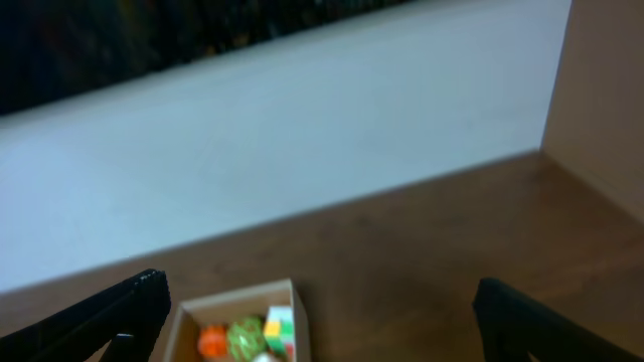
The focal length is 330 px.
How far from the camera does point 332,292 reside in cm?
59.2

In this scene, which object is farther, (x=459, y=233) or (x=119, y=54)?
(x=459, y=233)

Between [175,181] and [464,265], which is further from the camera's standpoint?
[175,181]

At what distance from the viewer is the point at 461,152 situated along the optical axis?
0.75m

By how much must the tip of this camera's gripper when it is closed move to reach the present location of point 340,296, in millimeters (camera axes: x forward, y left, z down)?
(488, -39, 173)

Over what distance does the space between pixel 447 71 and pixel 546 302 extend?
43.0 centimetres

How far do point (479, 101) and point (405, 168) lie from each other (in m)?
0.21

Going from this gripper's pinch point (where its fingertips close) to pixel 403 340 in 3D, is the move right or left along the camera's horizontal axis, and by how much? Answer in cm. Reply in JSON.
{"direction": "right", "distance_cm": 12.8}

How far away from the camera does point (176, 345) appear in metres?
0.46

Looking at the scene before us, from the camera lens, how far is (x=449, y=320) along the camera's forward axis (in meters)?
0.50

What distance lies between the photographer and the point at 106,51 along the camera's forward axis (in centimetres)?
54.3

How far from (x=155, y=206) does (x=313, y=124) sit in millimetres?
389

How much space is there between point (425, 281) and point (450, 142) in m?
0.32

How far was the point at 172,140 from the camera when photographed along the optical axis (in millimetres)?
623

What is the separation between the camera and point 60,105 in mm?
561

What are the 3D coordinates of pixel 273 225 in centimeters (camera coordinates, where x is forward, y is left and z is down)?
(77.1, 10.8, 10.9)

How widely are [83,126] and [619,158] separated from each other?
0.96 metres

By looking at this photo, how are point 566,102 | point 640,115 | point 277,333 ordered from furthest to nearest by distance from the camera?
point 566,102
point 640,115
point 277,333

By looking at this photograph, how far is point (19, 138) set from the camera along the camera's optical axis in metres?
0.58

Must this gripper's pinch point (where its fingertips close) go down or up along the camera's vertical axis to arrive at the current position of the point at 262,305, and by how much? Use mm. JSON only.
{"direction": "down", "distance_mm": 169}

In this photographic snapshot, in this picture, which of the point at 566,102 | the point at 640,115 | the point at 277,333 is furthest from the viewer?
the point at 566,102

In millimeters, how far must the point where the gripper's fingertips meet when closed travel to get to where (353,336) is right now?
478

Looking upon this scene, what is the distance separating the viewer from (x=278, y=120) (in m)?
0.63

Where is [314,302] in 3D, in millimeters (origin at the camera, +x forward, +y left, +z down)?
(583, 8, 219)

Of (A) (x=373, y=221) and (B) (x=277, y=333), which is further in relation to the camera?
(A) (x=373, y=221)

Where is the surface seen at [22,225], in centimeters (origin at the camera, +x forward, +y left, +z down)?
(69.2, 63.5, 9.9)

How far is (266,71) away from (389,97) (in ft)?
0.80
